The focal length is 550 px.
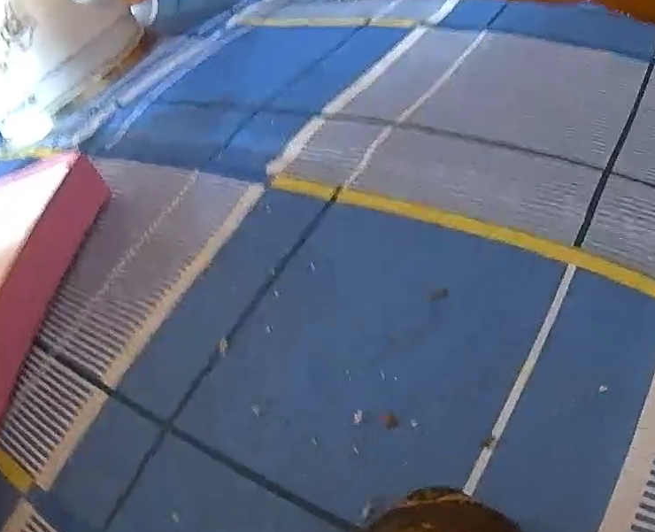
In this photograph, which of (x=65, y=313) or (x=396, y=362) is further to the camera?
(x=65, y=313)

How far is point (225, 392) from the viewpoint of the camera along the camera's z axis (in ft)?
0.56

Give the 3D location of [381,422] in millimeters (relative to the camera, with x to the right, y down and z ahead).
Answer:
(15, 44, 149)

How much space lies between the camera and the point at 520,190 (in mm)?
195

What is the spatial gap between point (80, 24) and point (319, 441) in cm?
37.8

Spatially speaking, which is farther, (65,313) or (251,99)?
(251,99)

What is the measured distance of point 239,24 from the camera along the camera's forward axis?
397 millimetres

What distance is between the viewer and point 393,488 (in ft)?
0.44

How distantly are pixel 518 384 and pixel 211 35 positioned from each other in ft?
1.21

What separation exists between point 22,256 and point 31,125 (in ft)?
0.80

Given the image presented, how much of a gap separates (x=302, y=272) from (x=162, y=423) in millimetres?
72

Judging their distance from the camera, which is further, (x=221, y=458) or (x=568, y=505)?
(x=221, y=458)

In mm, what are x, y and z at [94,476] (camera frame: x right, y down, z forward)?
(-82, 65, 165)

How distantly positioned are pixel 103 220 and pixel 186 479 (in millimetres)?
156

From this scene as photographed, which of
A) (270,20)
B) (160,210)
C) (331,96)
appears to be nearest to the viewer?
(160,210)

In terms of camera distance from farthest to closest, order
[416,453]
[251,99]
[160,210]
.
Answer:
[251,99]
[160,210]
[416,453]

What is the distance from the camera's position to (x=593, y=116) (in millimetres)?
217

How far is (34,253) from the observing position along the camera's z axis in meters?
0.22

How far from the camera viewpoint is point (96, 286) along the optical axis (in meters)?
0.23

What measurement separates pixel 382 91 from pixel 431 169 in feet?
0.24

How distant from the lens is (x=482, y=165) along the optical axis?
210mm

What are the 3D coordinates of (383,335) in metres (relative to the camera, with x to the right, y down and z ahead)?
(0.018, 0.022, 0.169)

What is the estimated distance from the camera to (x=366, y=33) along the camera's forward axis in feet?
1.06
